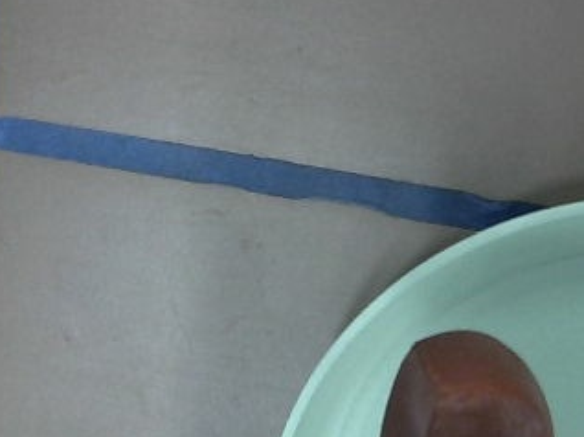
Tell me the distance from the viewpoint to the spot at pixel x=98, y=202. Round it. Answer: It's 24 centimeters away.
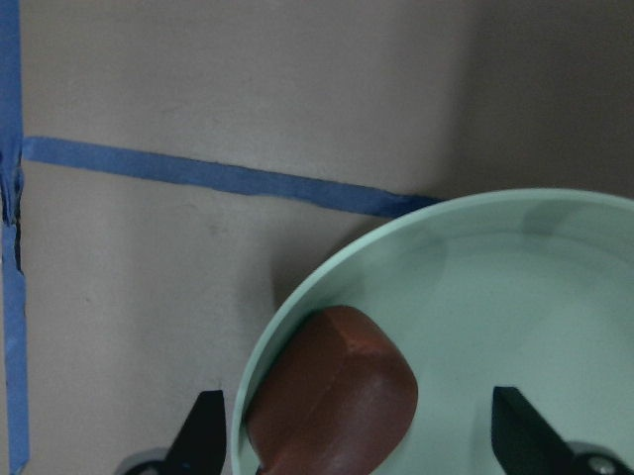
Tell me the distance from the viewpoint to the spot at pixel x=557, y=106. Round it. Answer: It's 16 centimeters away.
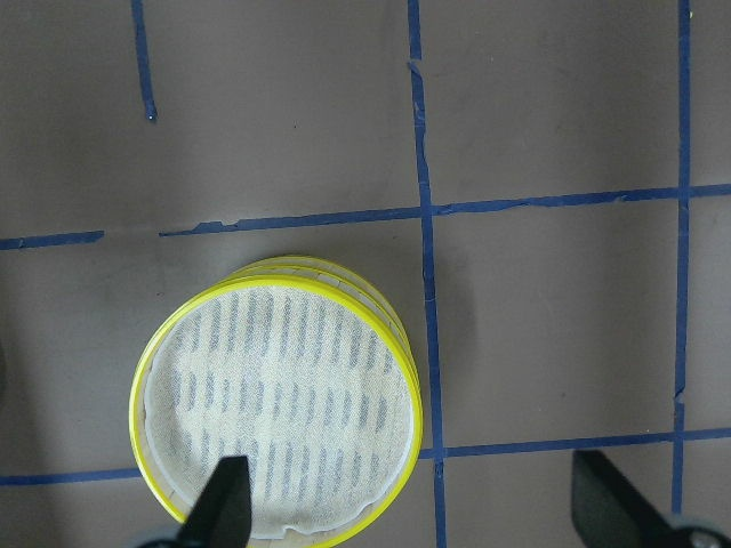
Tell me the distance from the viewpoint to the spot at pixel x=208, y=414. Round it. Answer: It's 43 centimeters away.
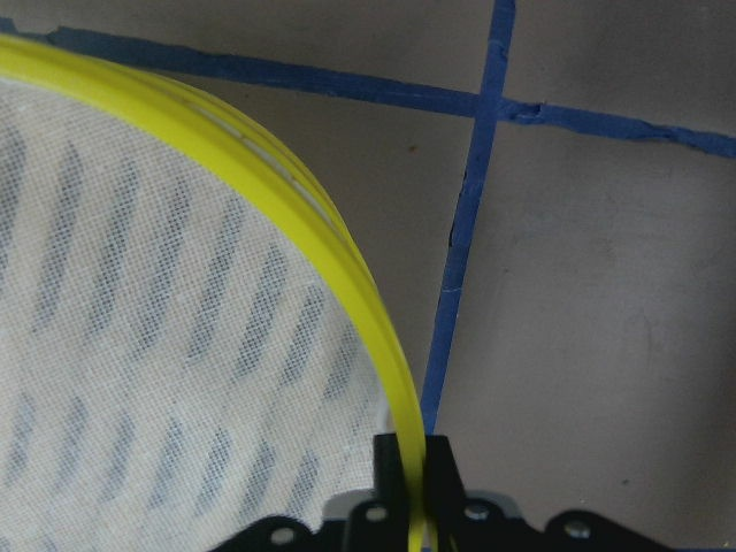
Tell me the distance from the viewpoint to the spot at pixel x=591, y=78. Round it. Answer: It's 23 centimeters away.
